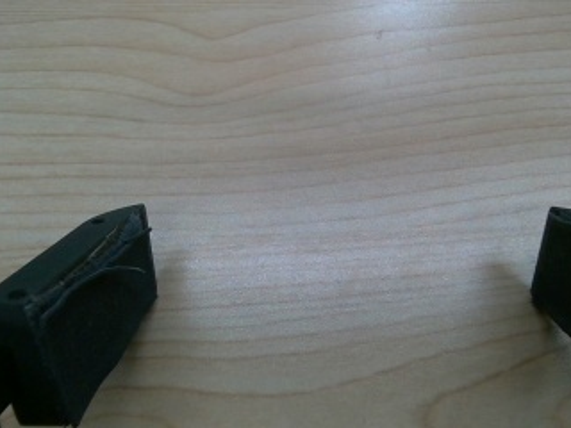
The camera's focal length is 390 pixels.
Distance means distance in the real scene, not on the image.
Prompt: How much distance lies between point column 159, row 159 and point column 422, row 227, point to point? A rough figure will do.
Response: approximately 8 cm

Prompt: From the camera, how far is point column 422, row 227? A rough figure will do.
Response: approximately 10 cm

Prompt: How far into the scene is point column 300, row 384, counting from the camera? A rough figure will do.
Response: approximately 9 cm

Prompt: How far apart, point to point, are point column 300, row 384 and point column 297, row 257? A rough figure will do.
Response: approximately 3 cm

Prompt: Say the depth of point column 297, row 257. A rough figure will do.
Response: approximately 10 cm

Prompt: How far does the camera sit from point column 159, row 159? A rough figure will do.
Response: approximately 12 cm

